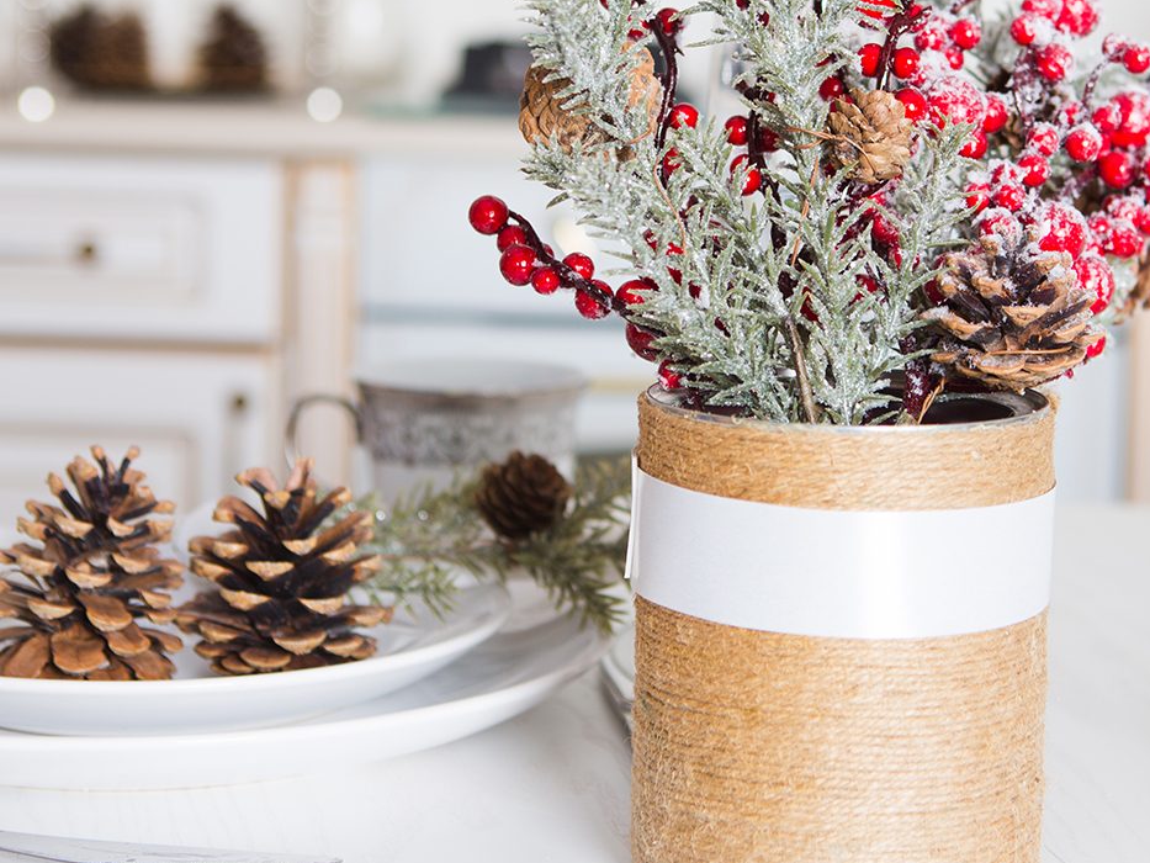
[request] Need depth of the surface at x=958, y=287 from the camera. Report lengths in centimeters.
[reply] Approximately 72.2 centimetres.
[request] Work out how far the sprig of evergreen @ x=473, y=551 is from the surface at x=123, y=682. Report lengths in centimeters.
[reply] Approximately 17.1 centimetres.
[request] Determine whether the metal tin cup @ x=454, y=417 or the jute twine wrapping @ x=841, y=713 is closer to the camera.
[reply] The jute twine wrapping.
